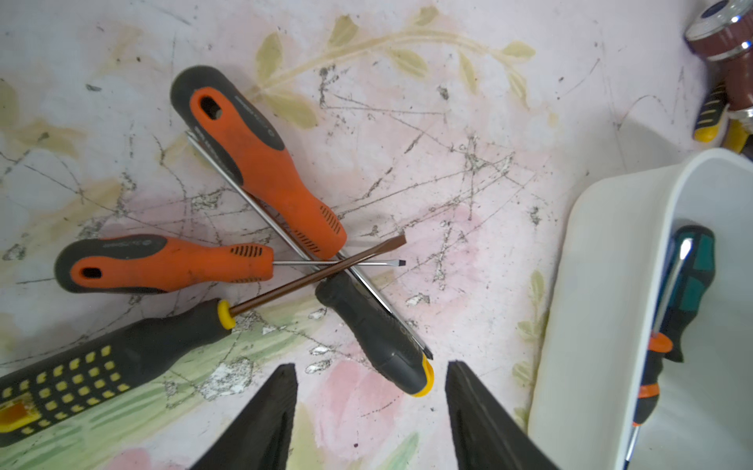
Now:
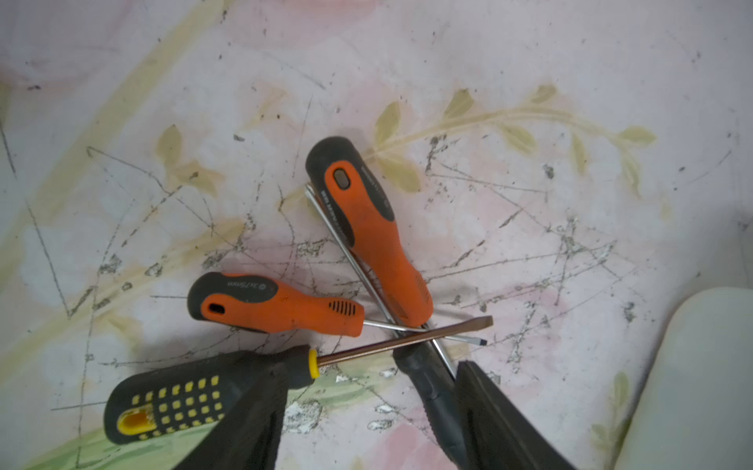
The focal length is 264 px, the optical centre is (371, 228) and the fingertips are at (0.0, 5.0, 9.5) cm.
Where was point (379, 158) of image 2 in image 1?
[266, 96]
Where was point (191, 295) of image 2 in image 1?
[58, 265]
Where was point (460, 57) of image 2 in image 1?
out of view
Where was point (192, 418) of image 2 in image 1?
[86, 396]
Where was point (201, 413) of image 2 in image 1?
[95, 388]
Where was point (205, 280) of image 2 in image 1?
[74, 247]
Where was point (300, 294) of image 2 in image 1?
[197, 246]
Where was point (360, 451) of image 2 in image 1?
[302, 397]
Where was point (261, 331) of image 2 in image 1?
[157, 290]
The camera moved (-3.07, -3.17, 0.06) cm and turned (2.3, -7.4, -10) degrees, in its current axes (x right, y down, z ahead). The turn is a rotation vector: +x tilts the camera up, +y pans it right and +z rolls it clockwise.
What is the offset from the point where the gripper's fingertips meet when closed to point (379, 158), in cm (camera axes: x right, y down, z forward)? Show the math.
Same point in image 1: (266, 96)
Lens distortion: small
Corrected for the turn = (266, 96) rotated by (-2.3, 7.4, 10) degrees = (327, 101)
Parallax in y = 101 - 158 = -57 px
Pixels from centre = 101 - 228 = -127 px
Depth = (focal length · move down - pixels from centre · move ahead) / parallax = (264 · (-3.17) - (-127) · 0.06) / (-57) = (-836.88 - (-7.62)) / (-57) = -829.26 / (-57) = 14.5 cm
Right of the camera ≈ 0.4 cm
Down from the camera ≈ -3.6 cm
Offset = (right, down, depth) - fingertips = (0.4, -3.6, 14.5) - (0.0, 5.0, 9.5) = (0.4, -8.6, 5.0) cm
Between the fingers? no
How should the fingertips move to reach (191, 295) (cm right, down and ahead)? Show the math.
Same point in image 1: (58, 265)
Lens distortion: small
Corrected for the turn = (58, 265) rotated by (-2.3, 7.4, 10) degrees = (127, 225)
Parallax in y = 225 - 295 = -70 px
Pixels from centre = 225 - 228 = -3 px
Depth = (focal length · move down - pixels from centre · move ahead) / parallax = (264 · (-3.17) - (-3) · 0.06) / (-70) = (-836.88 - (-0.18)) / (-70) = -836.7 / (-70) = 12.0 cm
Right of the camera ≈ -8.2 cm
Down from the camera ≈ 2.8 cm
Offset = (right, down, depth) - fingertips = (-8.2, 2.8, 12.0) - (0.0, 5.0, 9.5) = (-8.2, -2.2, 2.5) cm
Between the fingers? no
